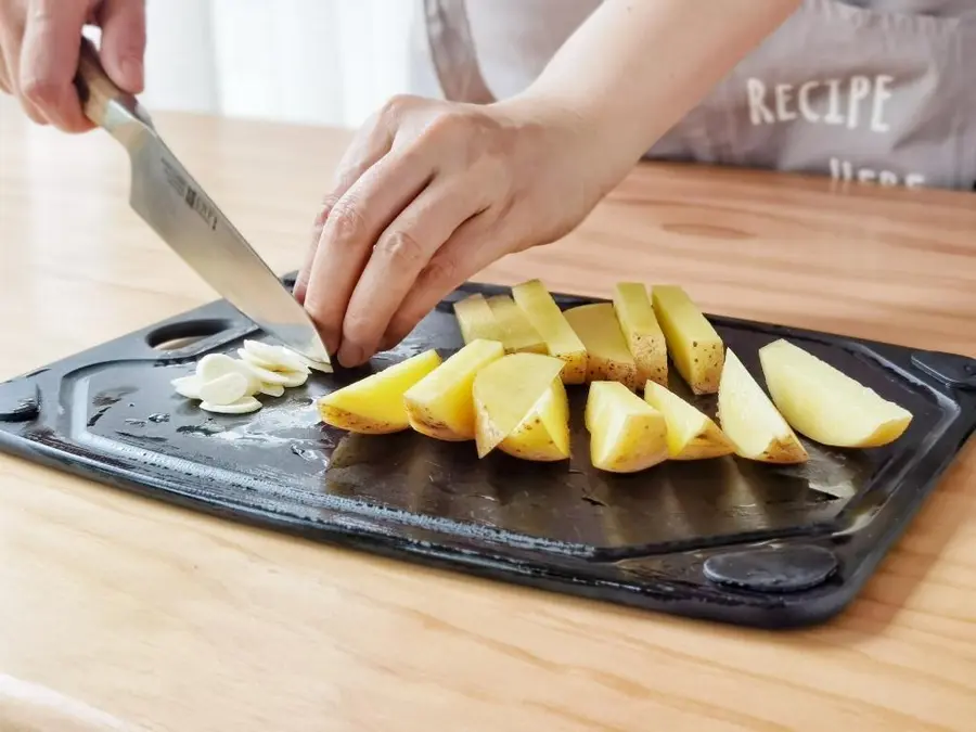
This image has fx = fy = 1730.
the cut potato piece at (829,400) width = 1.4 inches
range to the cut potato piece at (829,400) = 32.7 inches
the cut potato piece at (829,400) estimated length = 3.0 inches
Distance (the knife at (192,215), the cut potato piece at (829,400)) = 14.0 inches
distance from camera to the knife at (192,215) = 37.0 inches
